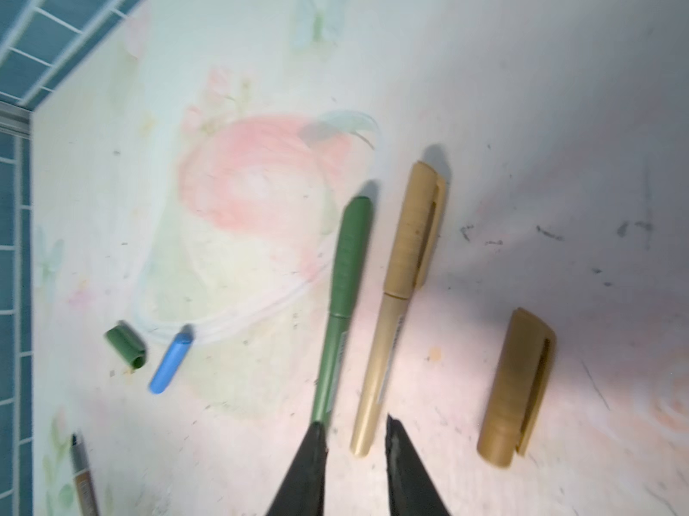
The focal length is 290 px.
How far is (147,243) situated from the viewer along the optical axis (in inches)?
10.74

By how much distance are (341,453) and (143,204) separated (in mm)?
268

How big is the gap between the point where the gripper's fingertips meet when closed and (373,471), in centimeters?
7.6

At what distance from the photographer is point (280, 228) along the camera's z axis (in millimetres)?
189

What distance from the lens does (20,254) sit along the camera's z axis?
47.4cm

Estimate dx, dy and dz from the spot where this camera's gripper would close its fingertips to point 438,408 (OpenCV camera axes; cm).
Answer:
(4.3, 1.2, 4.1)

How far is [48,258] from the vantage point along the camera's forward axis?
407 mm

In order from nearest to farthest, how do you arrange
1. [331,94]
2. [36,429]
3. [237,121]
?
[331,94], [237,121], [36,429]

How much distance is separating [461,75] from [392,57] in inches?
1.55

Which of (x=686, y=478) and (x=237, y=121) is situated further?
(x=237, y=121)

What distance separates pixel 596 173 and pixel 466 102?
59mm

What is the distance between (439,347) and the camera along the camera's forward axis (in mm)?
135

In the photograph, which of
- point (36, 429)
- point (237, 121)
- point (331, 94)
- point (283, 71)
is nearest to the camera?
point (331, 94)

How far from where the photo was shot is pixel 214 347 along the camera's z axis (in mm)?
219

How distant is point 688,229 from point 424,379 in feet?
0.356

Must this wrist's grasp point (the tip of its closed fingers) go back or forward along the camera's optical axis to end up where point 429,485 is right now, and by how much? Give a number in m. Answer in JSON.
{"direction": "back", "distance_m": 0.027}

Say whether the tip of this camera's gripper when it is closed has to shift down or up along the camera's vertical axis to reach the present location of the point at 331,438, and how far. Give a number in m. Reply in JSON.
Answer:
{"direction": "down", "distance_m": 0.042}

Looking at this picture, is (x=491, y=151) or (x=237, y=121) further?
(x=237, y=121)

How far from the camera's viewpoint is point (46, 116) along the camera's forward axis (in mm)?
427

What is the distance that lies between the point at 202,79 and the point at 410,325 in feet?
0.786

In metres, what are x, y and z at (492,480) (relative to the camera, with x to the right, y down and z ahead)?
(0.064, 0.089, 0.119)

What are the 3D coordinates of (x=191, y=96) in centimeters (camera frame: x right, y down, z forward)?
(-12.5, -12.3, 24.6)

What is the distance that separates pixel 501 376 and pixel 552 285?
0.039m

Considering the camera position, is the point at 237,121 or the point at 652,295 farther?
the point at 237,121

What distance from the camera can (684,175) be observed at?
96mm

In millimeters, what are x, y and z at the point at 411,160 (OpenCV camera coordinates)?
(34, -45, 146)

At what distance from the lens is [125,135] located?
0.993ft
